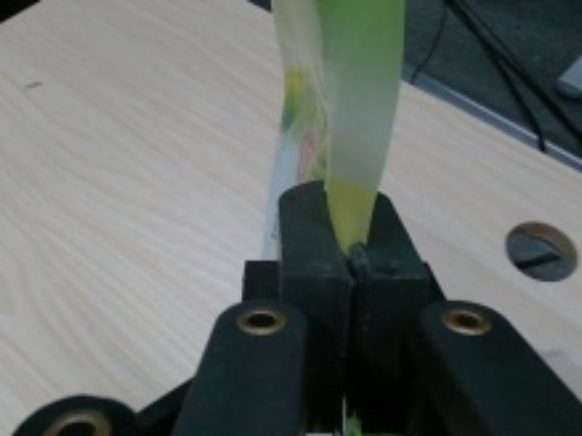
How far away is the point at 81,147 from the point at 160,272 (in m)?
0.15

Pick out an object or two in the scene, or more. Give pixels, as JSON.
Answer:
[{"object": "thin green sheet", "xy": [341, 75]}]

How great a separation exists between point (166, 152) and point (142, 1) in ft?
0.73

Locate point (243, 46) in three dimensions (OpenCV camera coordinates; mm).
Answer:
(-47, -167, 554)

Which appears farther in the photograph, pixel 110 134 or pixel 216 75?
pixel 216 75

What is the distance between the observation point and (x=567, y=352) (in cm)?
37.0

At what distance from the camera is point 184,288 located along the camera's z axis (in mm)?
407

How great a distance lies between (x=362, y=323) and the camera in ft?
0.26

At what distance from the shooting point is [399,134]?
1.587 ft

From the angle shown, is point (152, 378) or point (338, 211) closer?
point (338, 211)

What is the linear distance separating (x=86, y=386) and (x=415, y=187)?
0.901 feet

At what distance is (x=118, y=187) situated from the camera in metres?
0.46

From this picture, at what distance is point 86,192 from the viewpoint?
0.46 meters

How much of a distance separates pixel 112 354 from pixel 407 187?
247 millimetres

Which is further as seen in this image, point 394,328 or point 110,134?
point 110,134

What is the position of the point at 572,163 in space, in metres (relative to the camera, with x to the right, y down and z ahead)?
(0.620, -0.121, 1.278)

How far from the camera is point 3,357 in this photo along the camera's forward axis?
1.253ft

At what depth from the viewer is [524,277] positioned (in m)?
0.40
